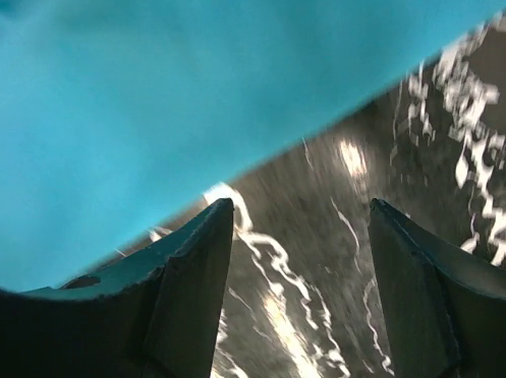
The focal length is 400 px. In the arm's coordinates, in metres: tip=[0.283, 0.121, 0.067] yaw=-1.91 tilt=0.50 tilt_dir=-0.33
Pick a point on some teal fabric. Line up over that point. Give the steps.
Teal fabric: at (161, 49)
Going straight down, the gripper lands at: (301, 154)
Gap right in the picture ≈ -0.062 m
Gap up in the picture ≈ 0.053 m
Picture right, in the arm's axes = (cos(yaw), sin(yaw)) = (cos(-1.91), sin(-1.91)) = (-0.333, -0.943)
Picture up, in the arm's axes = (-sin(yaw), cos(yaw)) = (0.943, -0.333)
Move = gap right · picture right + gap up · picture up = -0.062 · (-0.333, -0.943) + 0.053 · (0.943, -0.333) = (0.071, 0.041) m
Target = tip + move = (0.283, 0.121) + (0.071, 0.041) = (0.354, 0.162) m
Length of the move = √(0.071² + 0.041²) = 0.082 m
Lined up before moving (within 0.02 m)? 0.082 ≥ 0.02, so no
